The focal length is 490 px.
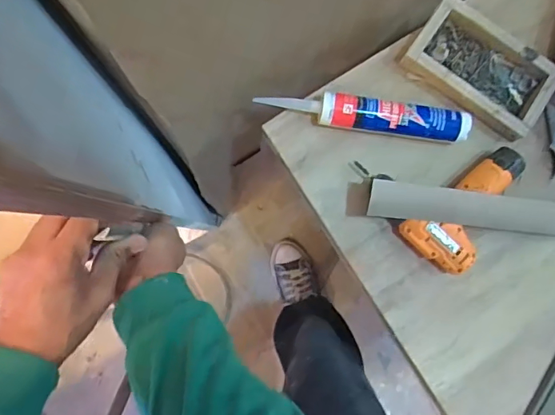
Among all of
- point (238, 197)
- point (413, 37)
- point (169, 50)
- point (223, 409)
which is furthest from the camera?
point (238, 197)

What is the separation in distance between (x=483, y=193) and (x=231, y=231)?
2.383ft

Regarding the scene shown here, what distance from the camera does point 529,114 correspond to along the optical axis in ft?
2.353

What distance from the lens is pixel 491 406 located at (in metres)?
0.736

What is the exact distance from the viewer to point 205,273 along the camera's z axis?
50.13 inches

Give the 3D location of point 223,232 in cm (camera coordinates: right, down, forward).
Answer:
(-14.3, 6.7, 129.1)

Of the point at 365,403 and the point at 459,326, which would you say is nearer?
the point at 365,403

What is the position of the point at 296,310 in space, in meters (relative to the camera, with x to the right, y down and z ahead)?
(0.043, 0.237, 1.117)

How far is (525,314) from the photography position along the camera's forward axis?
73.6cm

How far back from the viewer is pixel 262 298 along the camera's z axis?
124.7cm

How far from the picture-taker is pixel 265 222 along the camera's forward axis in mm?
1306

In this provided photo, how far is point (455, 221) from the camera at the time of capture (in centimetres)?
70.6

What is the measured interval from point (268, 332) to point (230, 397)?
0.917 meters

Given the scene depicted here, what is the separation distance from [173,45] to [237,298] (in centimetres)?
83.6

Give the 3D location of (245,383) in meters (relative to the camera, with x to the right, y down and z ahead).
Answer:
(-0.023, 0.127, 0.351)

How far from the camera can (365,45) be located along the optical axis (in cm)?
83.2

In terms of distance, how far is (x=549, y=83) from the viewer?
2.302 ft

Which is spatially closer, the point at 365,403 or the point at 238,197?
the point at 365,403

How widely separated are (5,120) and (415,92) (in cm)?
64.5

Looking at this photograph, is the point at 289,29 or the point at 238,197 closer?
the point at 289,29

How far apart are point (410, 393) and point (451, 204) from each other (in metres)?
0.728

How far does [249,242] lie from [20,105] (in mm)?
1053

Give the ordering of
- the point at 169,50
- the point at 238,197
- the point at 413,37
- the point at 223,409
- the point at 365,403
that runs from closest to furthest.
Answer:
the point at 223,409
the point at 169,50
the point at 365,403
the point at 413,37
the point at 238,197
